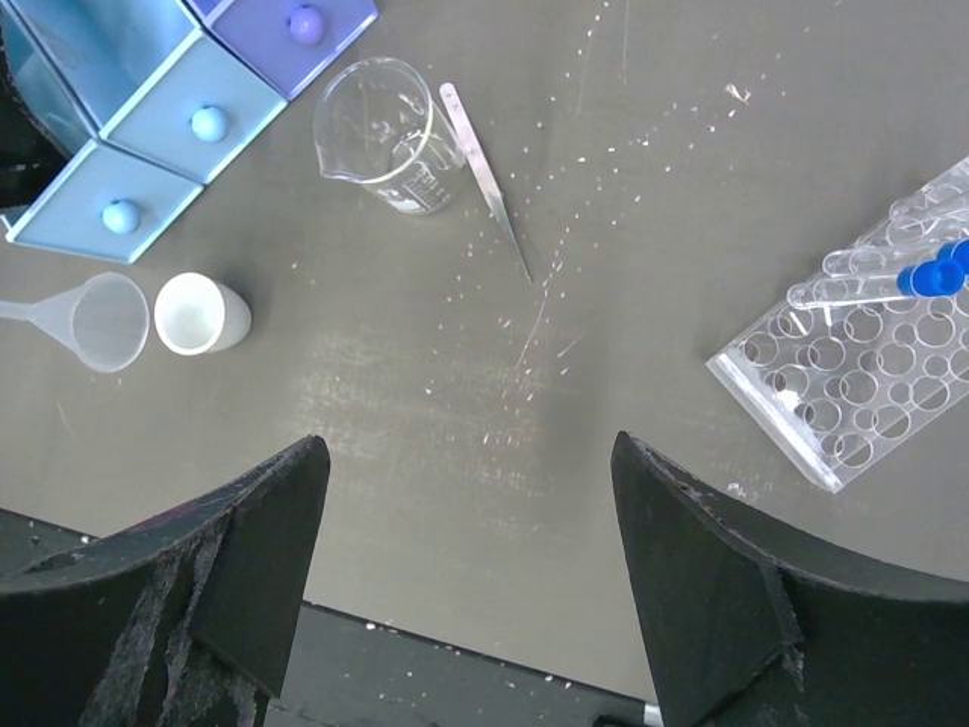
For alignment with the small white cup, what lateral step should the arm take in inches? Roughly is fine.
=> 6 inches left
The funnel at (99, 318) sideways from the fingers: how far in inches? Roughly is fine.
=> 10 inches left
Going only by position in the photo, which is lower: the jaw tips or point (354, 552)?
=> point (354, 552)
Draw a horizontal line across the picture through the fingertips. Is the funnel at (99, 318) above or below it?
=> above
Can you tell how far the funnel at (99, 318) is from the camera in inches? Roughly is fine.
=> about 15 inches
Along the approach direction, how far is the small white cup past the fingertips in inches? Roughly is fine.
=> about 6 inches
